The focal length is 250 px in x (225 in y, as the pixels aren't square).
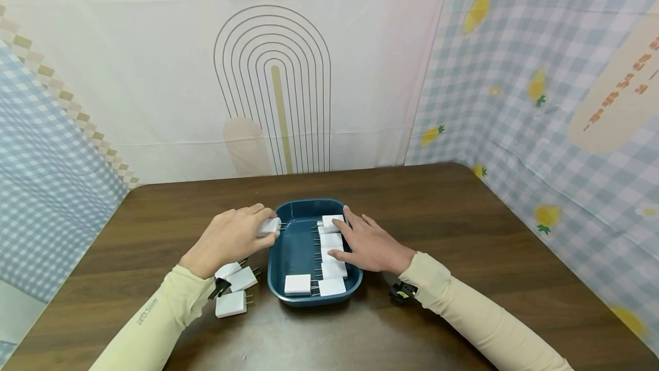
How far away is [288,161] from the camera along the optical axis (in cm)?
70.4

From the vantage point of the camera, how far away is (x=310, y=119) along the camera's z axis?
0.624 metres

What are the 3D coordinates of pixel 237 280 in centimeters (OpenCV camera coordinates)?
(-16.7, 19.5, 45.7)

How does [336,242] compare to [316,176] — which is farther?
[316,176]

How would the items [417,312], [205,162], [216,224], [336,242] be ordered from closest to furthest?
[216,224]
[417,312]
[336,242]
[205,162]

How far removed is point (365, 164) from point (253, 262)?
0.450m

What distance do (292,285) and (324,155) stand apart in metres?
0.406

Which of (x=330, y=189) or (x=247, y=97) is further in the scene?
(x=330, y=189)

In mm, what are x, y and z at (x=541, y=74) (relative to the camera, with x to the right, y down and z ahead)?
(441, -253, 507)

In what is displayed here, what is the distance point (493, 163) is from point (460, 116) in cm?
16.9

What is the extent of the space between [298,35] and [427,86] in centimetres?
32.4

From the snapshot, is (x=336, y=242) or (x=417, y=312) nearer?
(x=417, y=312)

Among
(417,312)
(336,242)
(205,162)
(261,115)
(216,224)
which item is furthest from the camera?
(205,162)

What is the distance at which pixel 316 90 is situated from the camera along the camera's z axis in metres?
0.574

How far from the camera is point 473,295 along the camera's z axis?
36.2cm

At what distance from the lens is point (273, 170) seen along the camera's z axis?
2.374 ft

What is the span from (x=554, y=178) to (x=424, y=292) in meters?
0.383

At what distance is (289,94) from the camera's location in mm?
567

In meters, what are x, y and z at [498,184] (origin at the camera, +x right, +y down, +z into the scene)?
(0.453, -0.004, 0.652)

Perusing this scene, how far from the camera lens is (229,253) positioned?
363 millimetres

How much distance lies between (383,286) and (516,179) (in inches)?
17.21

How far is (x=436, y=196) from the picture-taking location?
0.673 m

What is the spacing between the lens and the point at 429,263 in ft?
1.245
